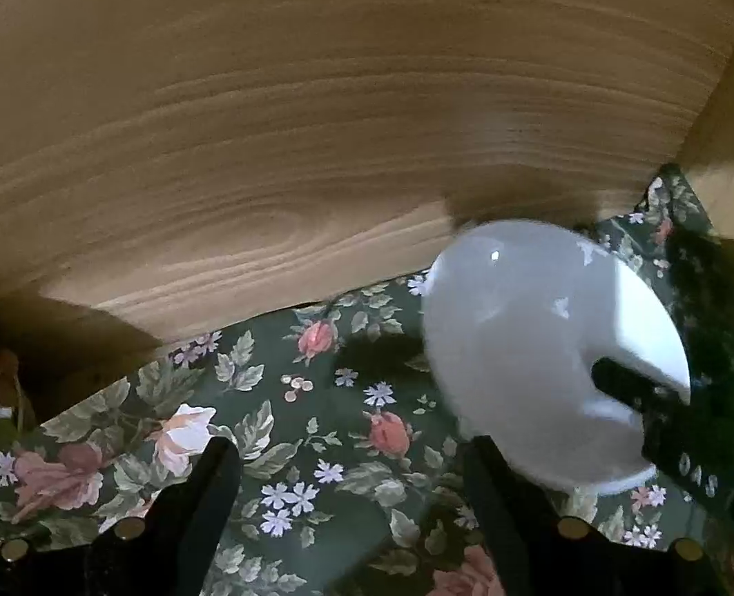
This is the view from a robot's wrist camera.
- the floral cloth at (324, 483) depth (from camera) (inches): 7
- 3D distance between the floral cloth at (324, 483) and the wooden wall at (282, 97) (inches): 6
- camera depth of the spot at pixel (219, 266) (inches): 7
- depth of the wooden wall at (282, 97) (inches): 5
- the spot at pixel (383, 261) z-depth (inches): 9
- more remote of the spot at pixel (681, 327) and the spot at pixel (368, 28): spot at pixel (681, 327)
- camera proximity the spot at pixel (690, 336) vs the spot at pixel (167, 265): spot at pixel (167, 265)
